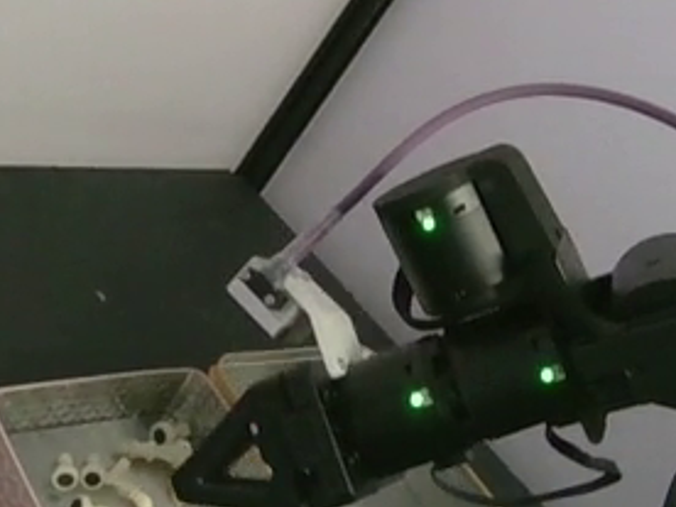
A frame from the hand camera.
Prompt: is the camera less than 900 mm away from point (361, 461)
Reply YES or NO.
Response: YES.

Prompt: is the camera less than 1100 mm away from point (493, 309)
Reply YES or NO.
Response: YES.

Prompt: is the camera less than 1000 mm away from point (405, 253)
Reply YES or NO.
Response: YES.

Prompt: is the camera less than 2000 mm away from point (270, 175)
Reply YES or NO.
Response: YES.

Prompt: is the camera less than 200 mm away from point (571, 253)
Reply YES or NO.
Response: NO.

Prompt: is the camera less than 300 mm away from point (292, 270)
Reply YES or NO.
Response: NO.

